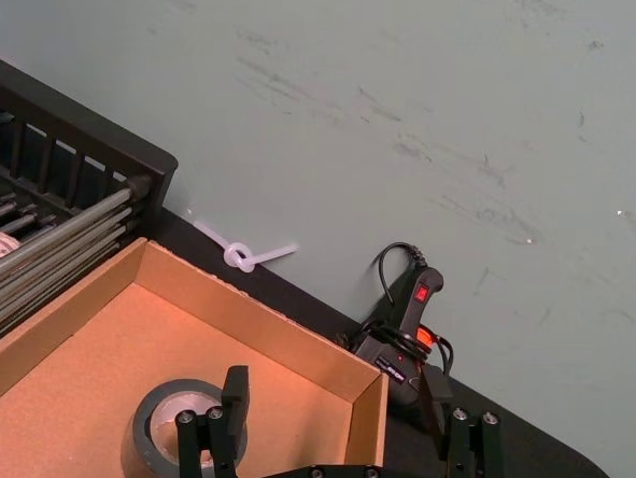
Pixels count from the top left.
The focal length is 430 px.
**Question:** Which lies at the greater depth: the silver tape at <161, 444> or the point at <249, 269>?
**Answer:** the point at <249, 269>

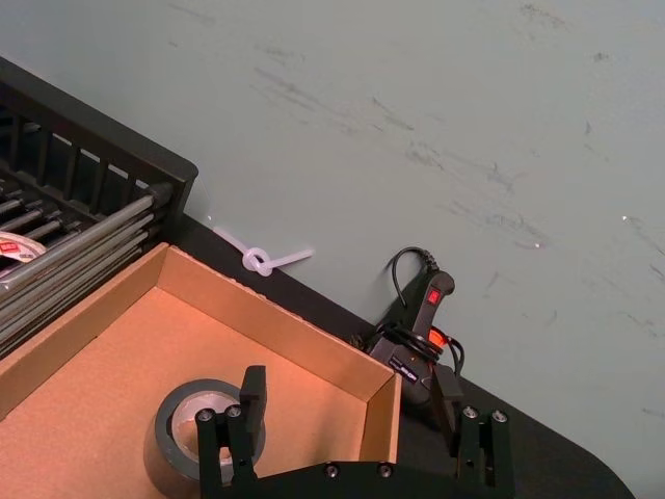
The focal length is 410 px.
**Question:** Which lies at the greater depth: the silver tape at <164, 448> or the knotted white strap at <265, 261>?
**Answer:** the knotted white strap

